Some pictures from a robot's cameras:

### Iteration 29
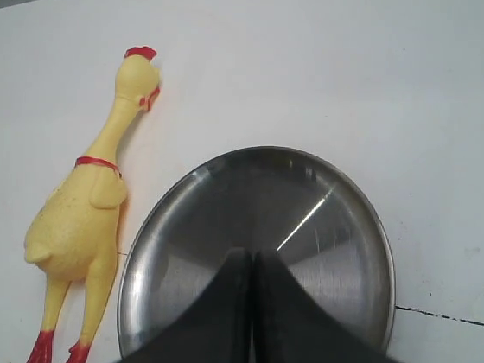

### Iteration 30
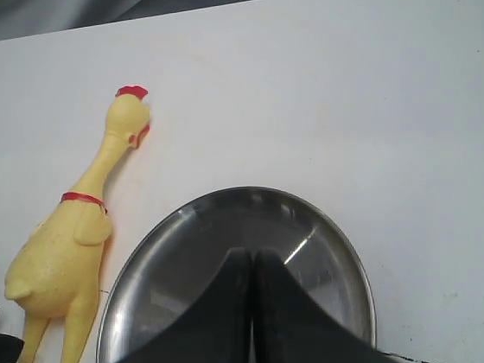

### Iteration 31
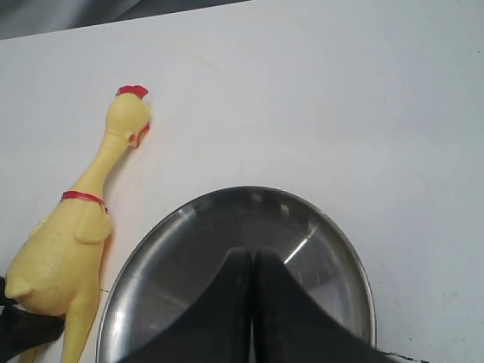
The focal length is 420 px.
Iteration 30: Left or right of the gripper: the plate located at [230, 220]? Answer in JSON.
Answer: {"value": "left"}
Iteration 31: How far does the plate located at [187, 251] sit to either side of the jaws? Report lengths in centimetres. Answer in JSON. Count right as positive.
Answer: {"right_cm": -5.9}
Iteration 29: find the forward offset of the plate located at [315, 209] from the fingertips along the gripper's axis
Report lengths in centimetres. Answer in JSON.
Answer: {"value_cm": 25.2}
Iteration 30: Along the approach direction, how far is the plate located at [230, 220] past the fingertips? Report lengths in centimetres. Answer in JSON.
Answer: {"value_cm": 29.7}
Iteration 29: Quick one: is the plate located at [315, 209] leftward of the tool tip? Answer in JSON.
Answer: {"value": false}
